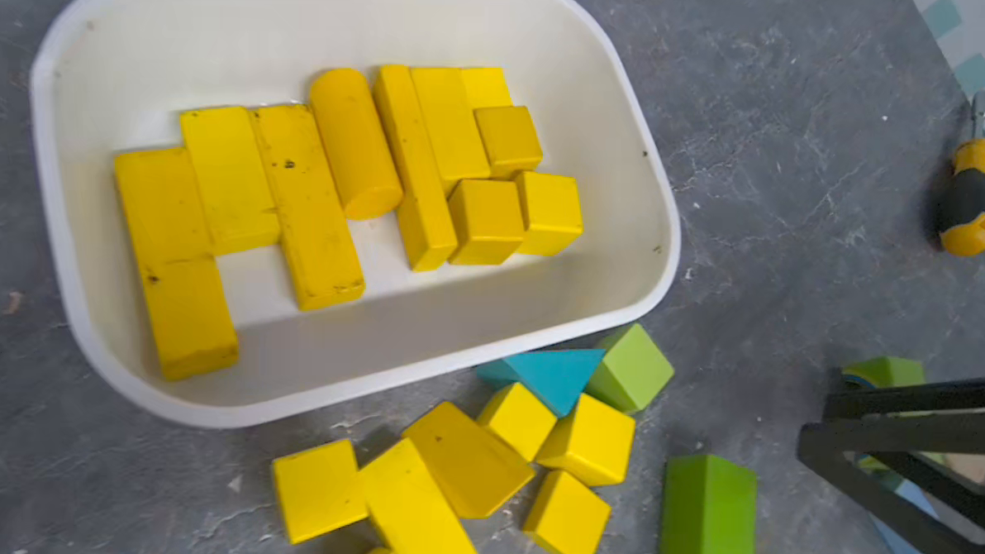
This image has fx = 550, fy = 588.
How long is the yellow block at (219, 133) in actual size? 6.3cm.
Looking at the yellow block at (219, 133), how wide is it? 2.8cm.
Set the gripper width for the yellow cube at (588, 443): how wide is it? 3.5cm.
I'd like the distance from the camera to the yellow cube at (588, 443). 24.6cm.
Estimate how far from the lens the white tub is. 22.3cm.
